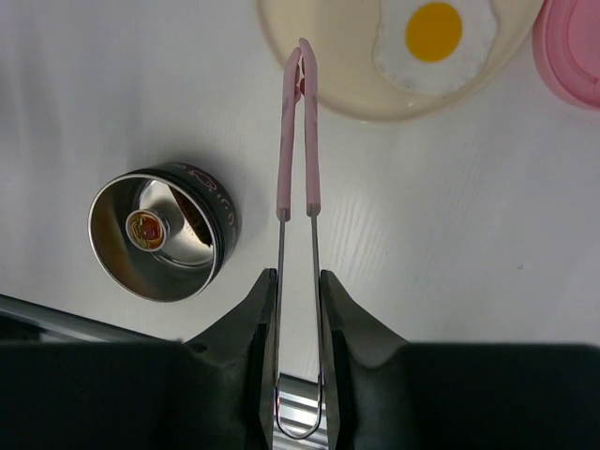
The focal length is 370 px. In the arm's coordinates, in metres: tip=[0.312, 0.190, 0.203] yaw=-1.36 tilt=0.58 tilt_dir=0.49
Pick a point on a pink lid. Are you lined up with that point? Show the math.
Pink lid: pixel (574, 51)
Where the gripper would land: (340, 185)
Error right in the image: about 0.169 m
Error up in the image: about 0.104 m
Image right, in the arm's axes = (cos(yaw), sin(yaw)) = (cos(-1.36), sin(-1.36)) = (0.209, -0.978)
Image up, in the arm's axes = (-sin(yaw), cos(yaw)) = (0.978, 0.209)
Move = error right * image right + error up * image up = 0.169 * (0.209, -0.978) + 0.104 * (0.978, 0.209) = (0.137, -0.144) m
Goal = tip + move = (0.312, 0.190) + (0.137, -0.144) = (0.449, 0.046) m
Distance to move = sqrt(0.137^2 + (-0.144)^2) = 0.199 m
Lined up (within 0.02 m)? 0.199 >= 0.02, so no
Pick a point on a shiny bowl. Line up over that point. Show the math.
Shiny bowl: pixel (113, 258)
Where the gripper would land: (340, 185)
Error right in the image: about -0.203 m
Error up in the image: about -0.063 m
Image right, in the arm's axes = (cos(yaw), sin(yaw)) = (cos(-1.36), sin(-1.36)) = (0.209, -0.978)
Image up, in the arm's axes = (-sin(yaw), cos(yaw)) = (0.978, 0.209)
Move = error right * image right + error up * image up = -0.203 * (0.209, -0.978) + (-0.063) * (0.978, 0.209) = (-0.104, 0.185) m
Goal = tip + move = (0.312, 0.190) + (-0.104, 0.185) = (0.208, 0.375) m
Distance to move = sqrt((-0.104)^2 + 0.185^2) = 0.212 m
Lined up before moving (within 0.02 m)? 0.212 >= 0.02, so no
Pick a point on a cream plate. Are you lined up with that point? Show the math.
Cream plate: pixel (347, 58)
Where the gripper would land: (340, 185)
Error right in the image: about 0.005 m
Error up in the image: about 0.103 m
Image right, in the arm's axes = (cos(yaw), sin(yaw)) = (cos(-1.36), sin(-1.36)) = (0.209, -0.978)
Image up, in the arm's axes = (-sin(yaw), cos(yaw)) = (0.978, 0.209)
Move = error right * image right + error up * image up = 0.005 * (0.209, -0.978) + 0.103 * (0.978, 0.209) = (0.102, 0.017) m
Goal = tip + move = (0.312, 0.190) + (0.102, 0.017) = (0.414, 0.207) m
Distance to move = sqrt(0.102^2 + 0.017^2) = 0.103 m
Lined up (within 0.02 m)? 0.103 >= 0.02, so no
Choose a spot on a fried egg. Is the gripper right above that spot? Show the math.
Fried egg: pixel (435, 37)
Where the gripper would land: (340, 185)
Error right in the image: about 0.069 m
Error up in the image: about 0.114 m
Image right, in the arm's axes = (cos(yaw), sin(yaw)) = (cos(-1.36), sin(-1.36)) = (0.209, -0.978)
Image up, in the arm's axes = (-sin(yaw), cos(yaw)) = (0.978, 0.209)
Move = error right * image right + error up * image up = 0.069 * (0.209, -0.978) + 0.114 * (0.978, 0.209) = (0.126, -0.044) m
Goal = tip + move = (0.312, 0.190) + (0.126, -0.044) = (0.438, 0.146) m
Distance to move = sqrt(0.126^2 + (-0.044)^2) = 0.133 m
Lined up (within 0.02 m)? 0.133 >= 0.02, so no
